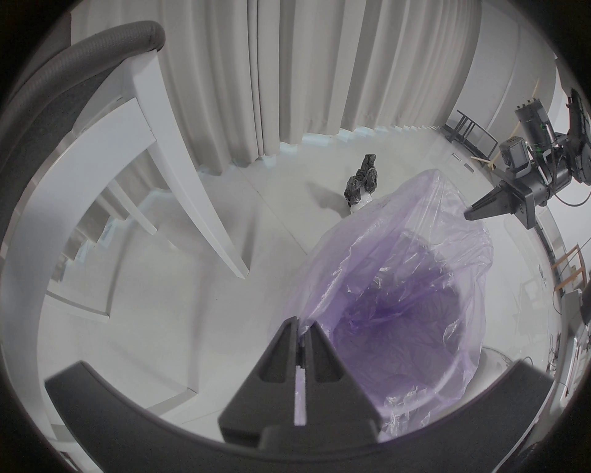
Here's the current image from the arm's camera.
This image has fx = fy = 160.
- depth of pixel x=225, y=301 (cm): 35
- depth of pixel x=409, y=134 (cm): 108
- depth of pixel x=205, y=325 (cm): 32
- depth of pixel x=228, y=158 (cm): 58
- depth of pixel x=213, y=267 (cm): 39
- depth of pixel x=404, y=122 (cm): 101
